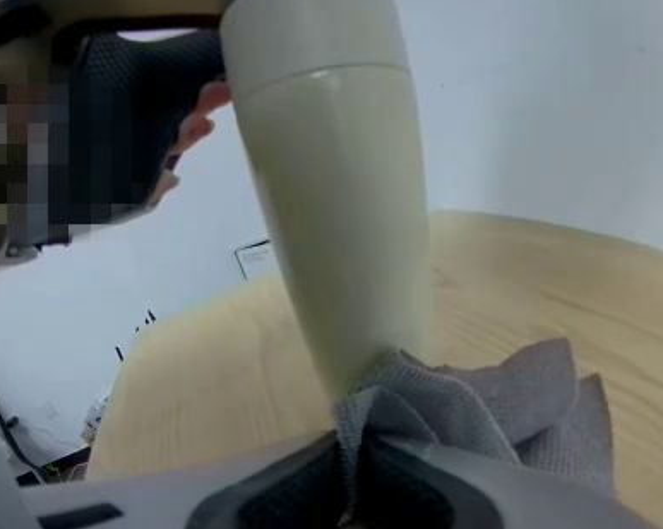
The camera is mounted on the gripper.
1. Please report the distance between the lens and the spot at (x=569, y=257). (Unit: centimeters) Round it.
22 cm
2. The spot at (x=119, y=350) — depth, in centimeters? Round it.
87 cm
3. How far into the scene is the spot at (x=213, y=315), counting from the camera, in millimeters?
300 mm
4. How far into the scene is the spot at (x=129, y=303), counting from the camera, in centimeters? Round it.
85 cm
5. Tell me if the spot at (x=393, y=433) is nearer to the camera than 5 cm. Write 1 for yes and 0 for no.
0
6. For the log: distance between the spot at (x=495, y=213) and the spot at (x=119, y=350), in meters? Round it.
1.34 m
